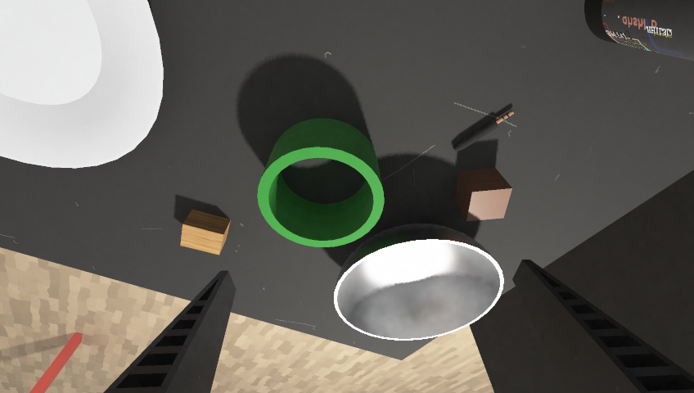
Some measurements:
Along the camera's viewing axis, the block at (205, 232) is 0.26 m out.
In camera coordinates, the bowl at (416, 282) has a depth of 0.33 m.
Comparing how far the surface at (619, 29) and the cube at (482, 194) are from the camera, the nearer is the surface at (619, 29).
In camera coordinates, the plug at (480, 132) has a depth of 0.22 m.
